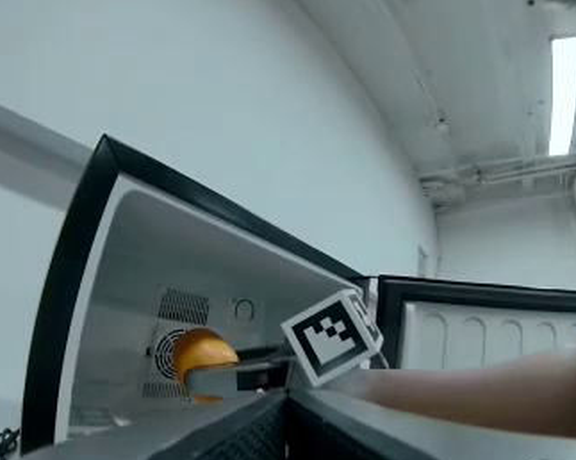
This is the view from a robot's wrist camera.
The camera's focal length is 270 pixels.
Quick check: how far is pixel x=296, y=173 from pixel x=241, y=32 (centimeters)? About 79 centimetres.
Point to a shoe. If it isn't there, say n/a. n/a
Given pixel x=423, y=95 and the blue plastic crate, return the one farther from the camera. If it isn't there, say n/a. n/a
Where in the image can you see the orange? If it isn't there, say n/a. x=188, y=357
